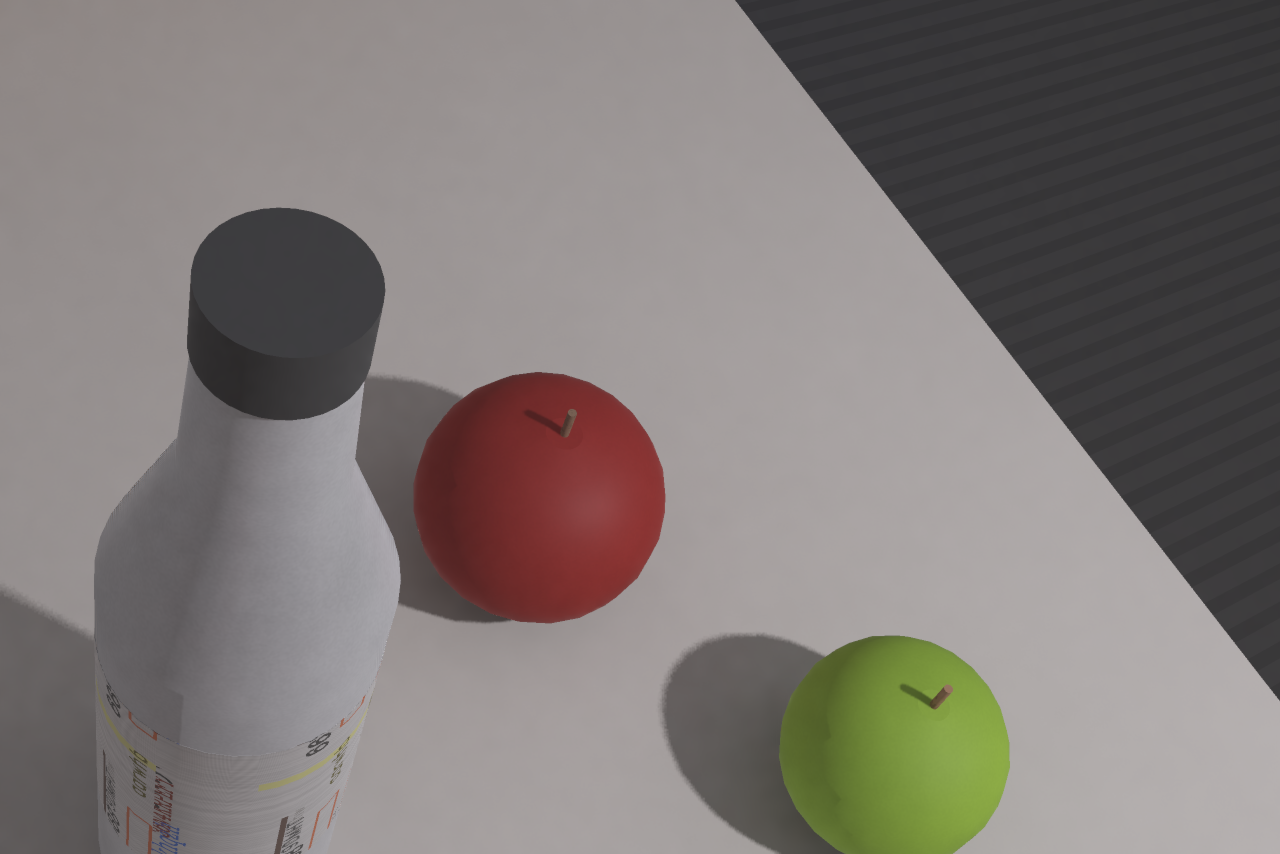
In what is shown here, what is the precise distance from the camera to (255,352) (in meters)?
0.257

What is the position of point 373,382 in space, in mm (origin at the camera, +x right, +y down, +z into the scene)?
(-85, -14, 542)

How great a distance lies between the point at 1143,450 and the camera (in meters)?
1.714

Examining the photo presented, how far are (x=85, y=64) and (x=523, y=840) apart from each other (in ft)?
1.019

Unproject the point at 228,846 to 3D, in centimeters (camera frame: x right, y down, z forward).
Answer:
(-9.3, 9.5, 38.2)

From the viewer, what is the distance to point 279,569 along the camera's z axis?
30.5 cm

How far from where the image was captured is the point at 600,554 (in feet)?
1.524

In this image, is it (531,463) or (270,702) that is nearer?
(270,702)

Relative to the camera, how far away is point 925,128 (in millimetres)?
1907

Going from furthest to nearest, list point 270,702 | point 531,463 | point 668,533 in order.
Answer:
point 668,533 → point 531,463 → point 270,702

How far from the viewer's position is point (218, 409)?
0.274 metres

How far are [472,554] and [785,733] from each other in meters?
0.101

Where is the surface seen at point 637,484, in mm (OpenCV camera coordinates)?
(-1, 16, 471)

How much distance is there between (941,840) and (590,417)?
149 millimetres

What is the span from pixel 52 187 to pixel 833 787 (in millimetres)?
315

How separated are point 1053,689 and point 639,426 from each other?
165mm

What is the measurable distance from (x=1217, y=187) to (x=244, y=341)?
6.193 feet

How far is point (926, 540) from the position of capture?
22.10 inches

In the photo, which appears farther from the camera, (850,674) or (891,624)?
(891,624)

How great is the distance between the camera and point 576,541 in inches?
18.12

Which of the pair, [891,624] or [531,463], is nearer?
[531,463]

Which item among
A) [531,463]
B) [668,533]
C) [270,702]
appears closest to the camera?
[270,702]

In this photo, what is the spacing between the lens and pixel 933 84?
195.3cm
